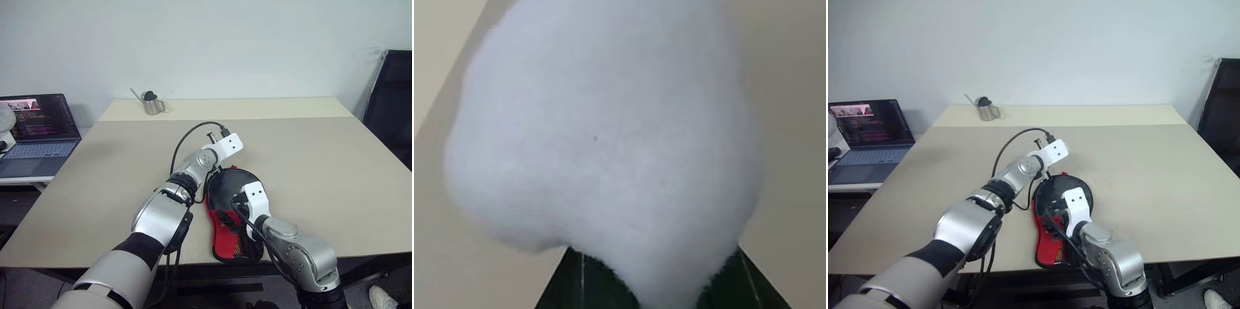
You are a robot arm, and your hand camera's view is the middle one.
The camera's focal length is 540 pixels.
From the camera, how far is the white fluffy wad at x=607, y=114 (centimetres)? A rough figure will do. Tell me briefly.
The distance between the lens and the white fluffy wad at x=607, y=114 is 7 centimetres.
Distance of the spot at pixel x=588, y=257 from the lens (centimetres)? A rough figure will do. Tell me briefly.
The spot at pixel x=588, y=257 has a depth from the camera of 7 centimetres.
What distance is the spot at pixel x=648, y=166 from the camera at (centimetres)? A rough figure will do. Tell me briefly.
Looking through the camera, the spot at pixel x=648, y=166 is about 7 centimetres away.
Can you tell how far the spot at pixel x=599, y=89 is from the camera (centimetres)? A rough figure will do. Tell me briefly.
The spot at pixel x=599, y=89 lies at roughly 7 centimetres from the camera.
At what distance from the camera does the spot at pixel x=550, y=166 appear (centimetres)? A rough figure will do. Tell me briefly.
In this image, the depth of the spot at pixel x=550, y=166 is roughly 7 centimetres.
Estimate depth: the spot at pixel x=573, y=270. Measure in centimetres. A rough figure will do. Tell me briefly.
Measured from the camera, the spot at pixel x=573, y=270 is 7 centimetres away.
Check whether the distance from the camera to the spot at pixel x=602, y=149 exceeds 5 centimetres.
Yes.
